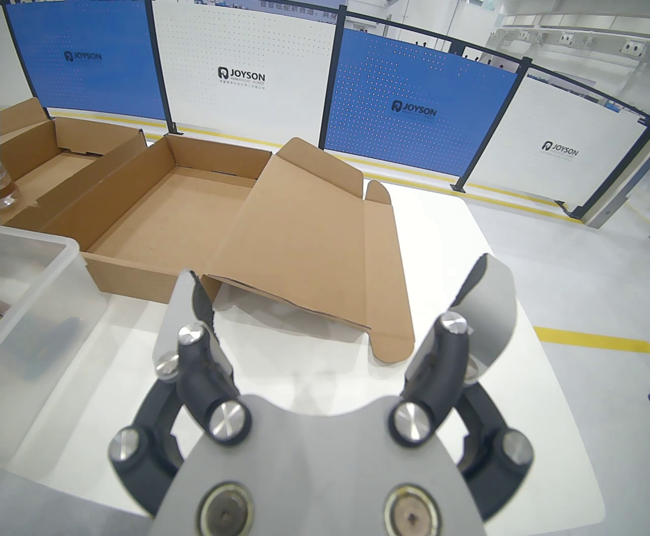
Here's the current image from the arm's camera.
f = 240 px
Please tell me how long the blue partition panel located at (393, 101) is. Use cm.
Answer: 141.6 cm
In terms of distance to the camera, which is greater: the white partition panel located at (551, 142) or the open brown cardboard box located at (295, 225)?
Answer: the white partition panel
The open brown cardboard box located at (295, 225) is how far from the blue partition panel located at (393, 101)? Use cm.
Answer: 221.3 cm
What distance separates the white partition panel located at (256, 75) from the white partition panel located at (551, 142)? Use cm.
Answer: 268.9 cm
